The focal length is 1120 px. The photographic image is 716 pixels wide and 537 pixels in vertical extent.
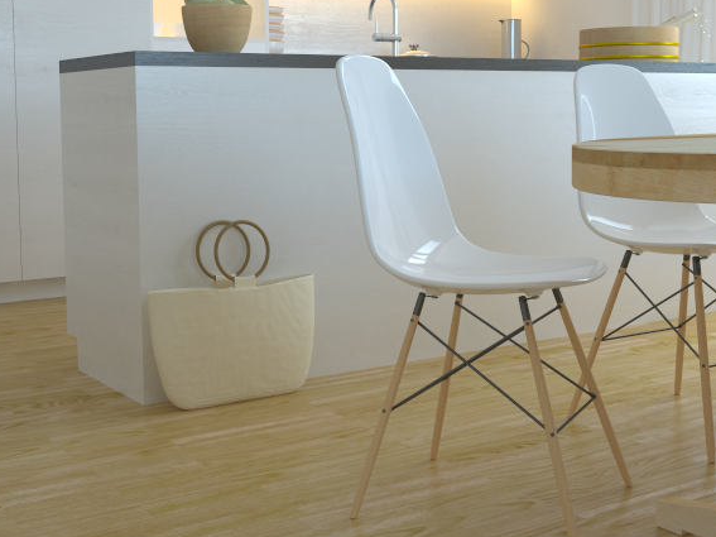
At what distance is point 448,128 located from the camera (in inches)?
138

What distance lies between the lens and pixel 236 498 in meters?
2.32

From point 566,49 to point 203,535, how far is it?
15.8 feet

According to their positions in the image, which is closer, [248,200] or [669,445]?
[669,445]

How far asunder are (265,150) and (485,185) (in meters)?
0.82

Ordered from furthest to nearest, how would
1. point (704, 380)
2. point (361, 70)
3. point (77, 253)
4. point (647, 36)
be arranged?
point (647, 36) → point (77, 253) → point (704, 380) → point (361, 70)

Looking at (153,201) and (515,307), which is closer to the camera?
(153,201)

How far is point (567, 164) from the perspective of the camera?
3.82 metres

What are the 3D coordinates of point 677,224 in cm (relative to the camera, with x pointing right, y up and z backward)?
(84, 12, -293)

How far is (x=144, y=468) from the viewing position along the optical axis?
251 centimetres

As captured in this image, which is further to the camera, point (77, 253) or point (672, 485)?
point (77, 253)

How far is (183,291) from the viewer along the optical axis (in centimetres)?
293

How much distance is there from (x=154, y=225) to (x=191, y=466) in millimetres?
752

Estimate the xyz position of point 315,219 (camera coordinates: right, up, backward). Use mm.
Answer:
(-126, 145, -3275)

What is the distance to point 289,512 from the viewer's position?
7.33 ft

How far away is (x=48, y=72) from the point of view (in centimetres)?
459

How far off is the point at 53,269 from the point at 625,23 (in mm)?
3277

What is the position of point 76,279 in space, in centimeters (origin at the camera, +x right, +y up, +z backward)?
(-86, -3, -341)

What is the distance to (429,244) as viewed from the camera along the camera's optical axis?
2372mm

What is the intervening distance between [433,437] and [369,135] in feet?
2.36

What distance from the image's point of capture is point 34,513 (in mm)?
2240

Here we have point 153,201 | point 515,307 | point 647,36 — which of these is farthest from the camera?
point 647,36

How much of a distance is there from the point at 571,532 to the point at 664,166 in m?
0.78
